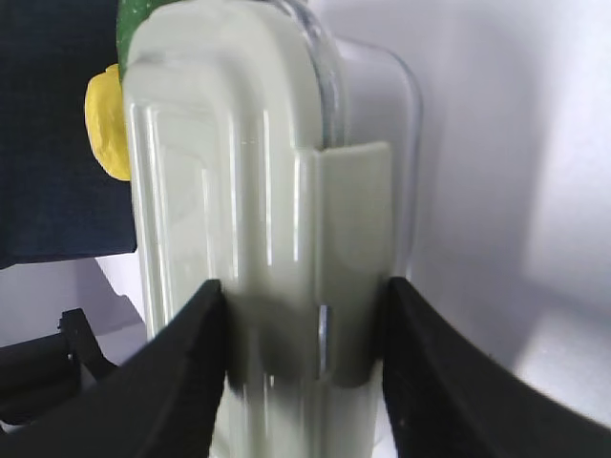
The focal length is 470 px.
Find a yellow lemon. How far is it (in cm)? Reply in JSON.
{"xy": [105, 121], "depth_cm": 26.8}
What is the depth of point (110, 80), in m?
0.268
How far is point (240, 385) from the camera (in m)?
0.108
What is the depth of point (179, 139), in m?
0.118
